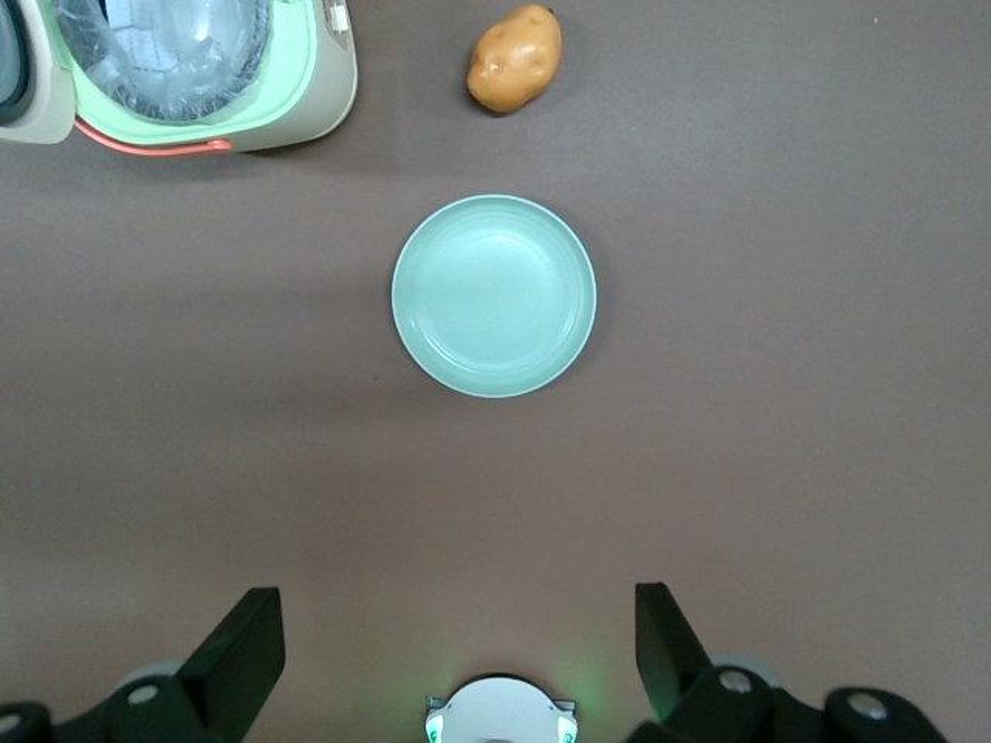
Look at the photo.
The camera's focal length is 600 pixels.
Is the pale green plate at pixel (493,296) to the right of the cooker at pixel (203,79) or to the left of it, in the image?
right
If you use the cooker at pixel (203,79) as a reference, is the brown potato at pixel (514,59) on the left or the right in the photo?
right
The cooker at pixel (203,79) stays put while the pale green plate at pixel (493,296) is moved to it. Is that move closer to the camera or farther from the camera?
closer
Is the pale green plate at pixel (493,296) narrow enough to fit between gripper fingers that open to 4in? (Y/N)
N
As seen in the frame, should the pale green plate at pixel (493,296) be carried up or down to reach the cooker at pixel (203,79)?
up
